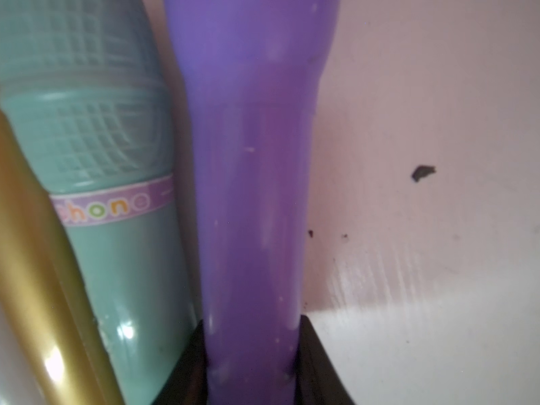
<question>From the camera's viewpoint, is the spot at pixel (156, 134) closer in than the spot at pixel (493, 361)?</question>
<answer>Yes</answer>
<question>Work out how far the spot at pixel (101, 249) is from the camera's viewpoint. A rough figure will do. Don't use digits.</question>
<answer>Six centimetres</answer>
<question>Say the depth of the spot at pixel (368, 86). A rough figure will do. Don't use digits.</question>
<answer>Eight centimetres</answer>
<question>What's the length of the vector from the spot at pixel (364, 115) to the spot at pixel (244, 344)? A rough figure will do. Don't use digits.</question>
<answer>Eight centimetres</answer>
